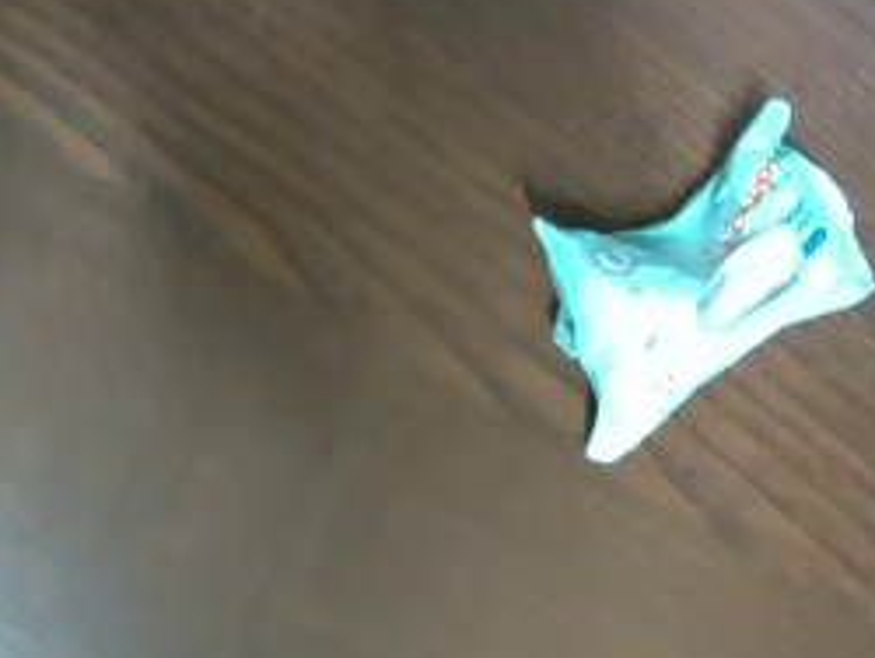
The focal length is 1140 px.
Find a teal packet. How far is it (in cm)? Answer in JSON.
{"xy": [687, 288], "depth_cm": 36.1}
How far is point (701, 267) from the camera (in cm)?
36.9
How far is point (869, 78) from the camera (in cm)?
41.5
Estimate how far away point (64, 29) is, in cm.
34.8
